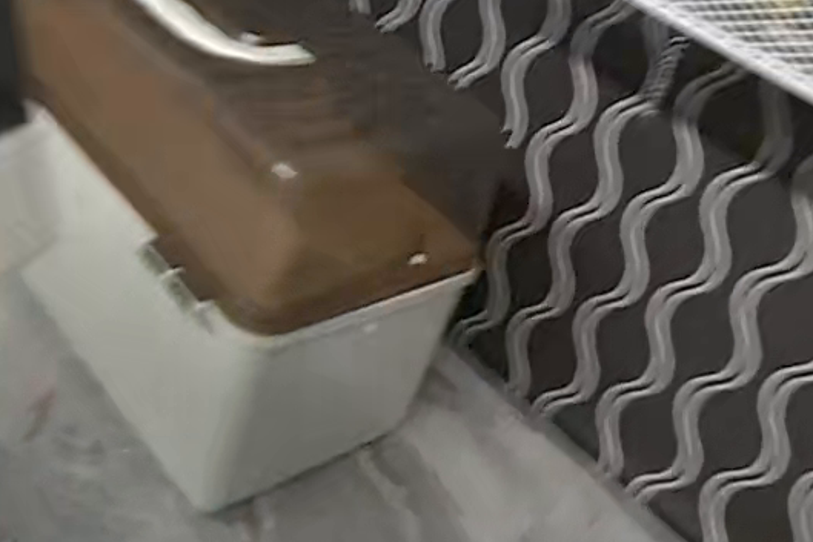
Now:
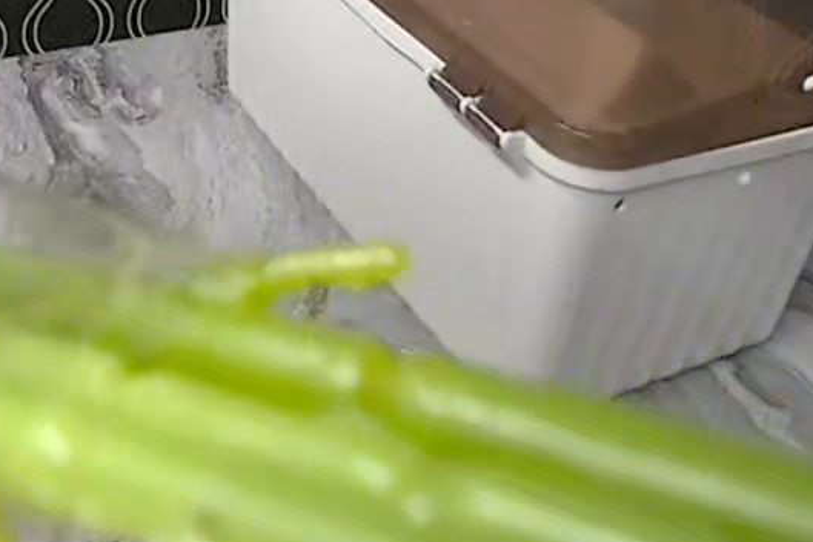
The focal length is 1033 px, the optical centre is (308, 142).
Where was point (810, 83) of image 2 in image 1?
[419, 259]
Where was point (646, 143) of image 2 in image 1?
[297, 313]
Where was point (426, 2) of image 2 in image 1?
[140, 176]
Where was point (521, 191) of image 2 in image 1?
[209, 341]
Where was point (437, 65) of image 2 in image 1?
[148, 235]
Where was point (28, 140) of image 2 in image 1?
out of view
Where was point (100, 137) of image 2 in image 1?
out of view
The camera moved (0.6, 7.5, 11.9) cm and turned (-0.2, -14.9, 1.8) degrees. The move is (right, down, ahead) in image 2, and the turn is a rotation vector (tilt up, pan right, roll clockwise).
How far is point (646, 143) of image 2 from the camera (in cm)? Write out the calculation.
In image 1: (297, 313)
Lens distortion: small, but non-square pixels can throw off triangulation
Estimated depth ≈ 37.9 cm
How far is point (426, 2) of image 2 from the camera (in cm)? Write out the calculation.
In image 1: (140, 176)
Lens distortion: small, but non-square pixels can throw off triangulation
Estimated depth ≈ 45.0 cm
